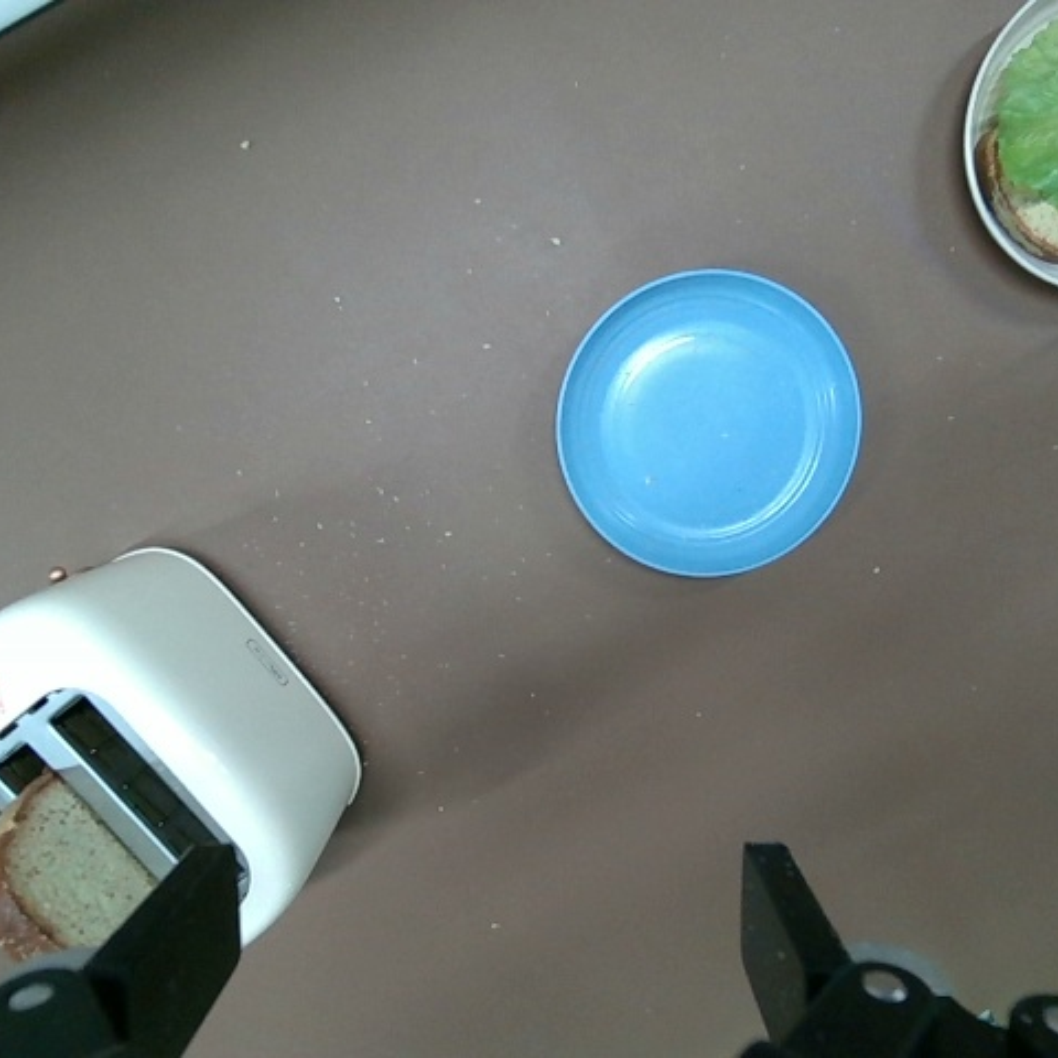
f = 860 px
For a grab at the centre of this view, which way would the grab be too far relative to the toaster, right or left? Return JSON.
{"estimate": "right"}
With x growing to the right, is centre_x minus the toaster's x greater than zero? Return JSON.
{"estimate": "yes"}
